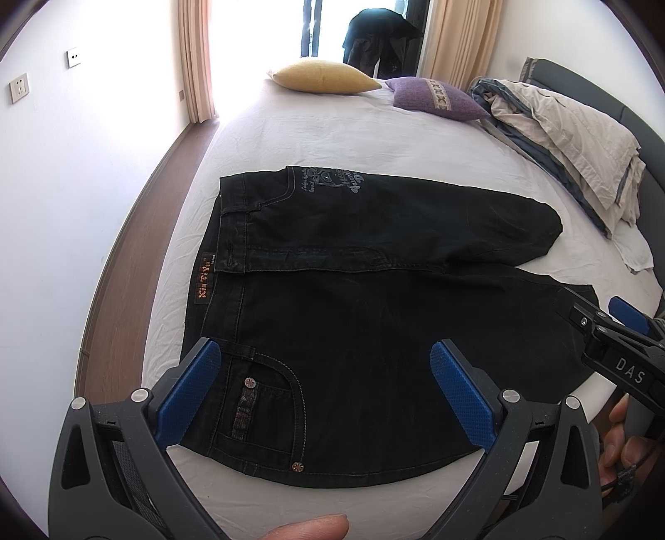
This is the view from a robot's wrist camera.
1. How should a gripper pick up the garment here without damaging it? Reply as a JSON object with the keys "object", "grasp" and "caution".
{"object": "black trousers", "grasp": "pinch a fold of fabric at the waistband and lift slowly", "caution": "avoid catching the metal rivets or dragging the bed sheet along"}
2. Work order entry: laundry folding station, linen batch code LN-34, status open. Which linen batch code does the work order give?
LN-34
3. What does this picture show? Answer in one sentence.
A pair of black trousers lies on a bed with a white sheet, with blue-padded gripper jaws reaching in from the near edge.
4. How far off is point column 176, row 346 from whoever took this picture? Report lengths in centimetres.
23.5cm
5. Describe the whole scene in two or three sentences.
This is a bright bedroom with pale walls, a wooden floor and light-coloured curtains at the far end. Dark clothing is laid out on the bed, with a yellow pillow and a purple pillow beyond it and a heap of bedding by the headboard. Parts of a dark gripper and someone's fingers show along the near edges.
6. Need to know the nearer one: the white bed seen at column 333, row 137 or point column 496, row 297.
Point column 496, row 297
